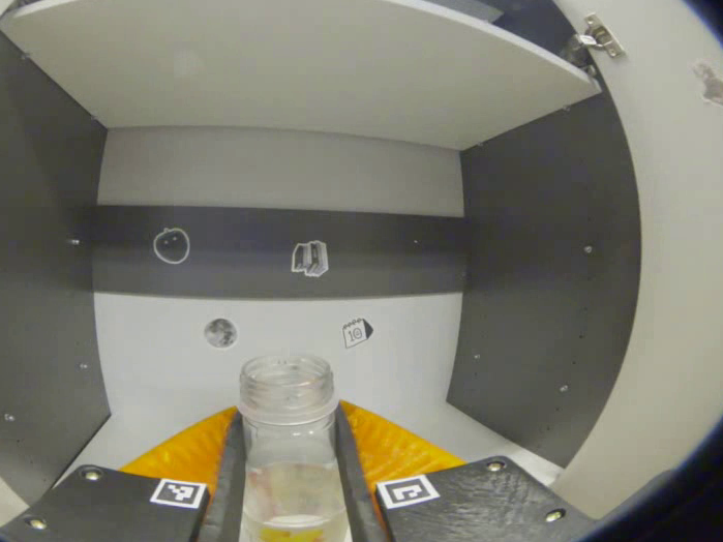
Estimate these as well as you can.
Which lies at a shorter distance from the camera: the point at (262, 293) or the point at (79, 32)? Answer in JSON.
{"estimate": "point at (79, 32)"}
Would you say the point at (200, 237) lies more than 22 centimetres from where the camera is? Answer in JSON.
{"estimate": true}
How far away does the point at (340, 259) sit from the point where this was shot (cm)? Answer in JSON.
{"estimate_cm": 42.3}
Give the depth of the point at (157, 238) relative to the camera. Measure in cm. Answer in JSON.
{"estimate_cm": 34.2}
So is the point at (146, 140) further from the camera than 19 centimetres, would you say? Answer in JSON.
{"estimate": true}
